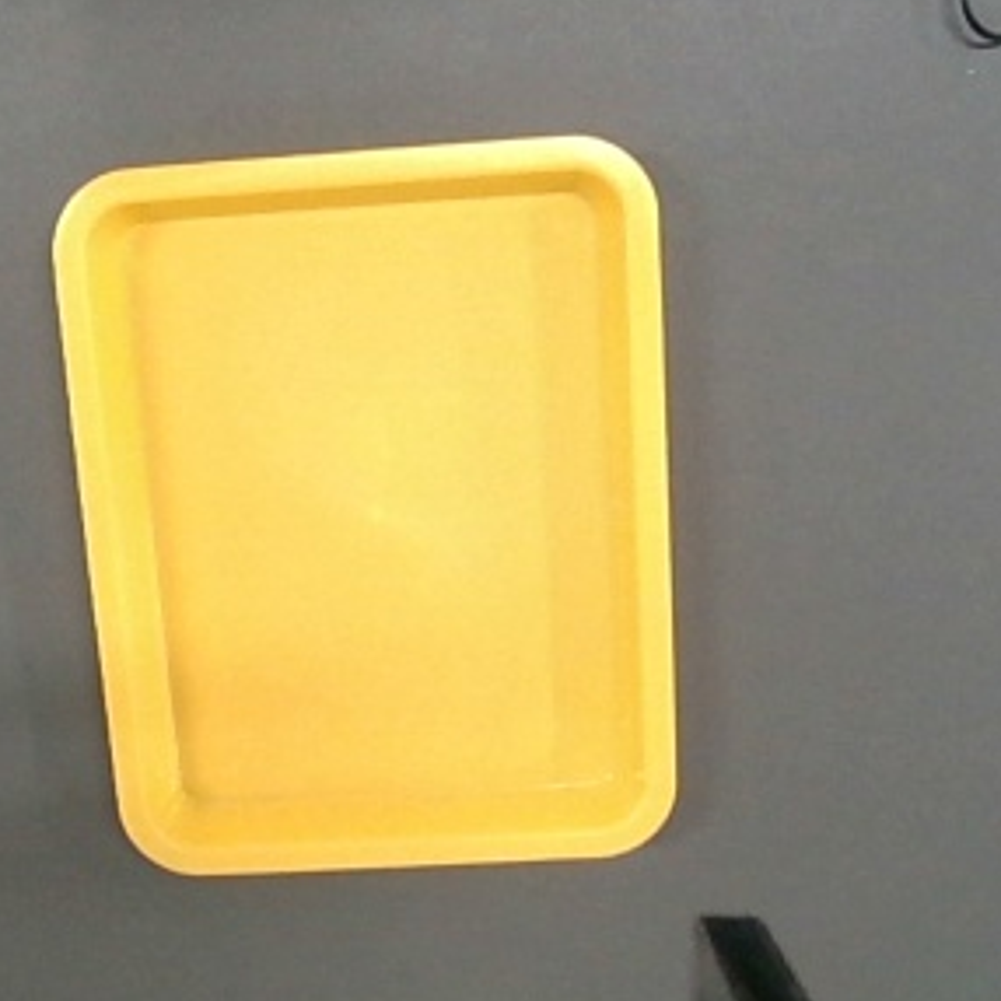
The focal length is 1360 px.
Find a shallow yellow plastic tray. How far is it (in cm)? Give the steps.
Pixel: (369, 421)
Endpoints: (352, 155), (389, 865)
Span in the image = √((389 - 352)² + (865 - 155)²) = 711 px
Actual span ≈ 33.4 cm
Depth = focal length × actual span / span in the image = 1360 × 33.4 / 711 = 63.9 cm
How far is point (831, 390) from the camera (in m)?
0.622
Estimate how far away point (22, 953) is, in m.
0.704
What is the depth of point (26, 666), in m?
0.672
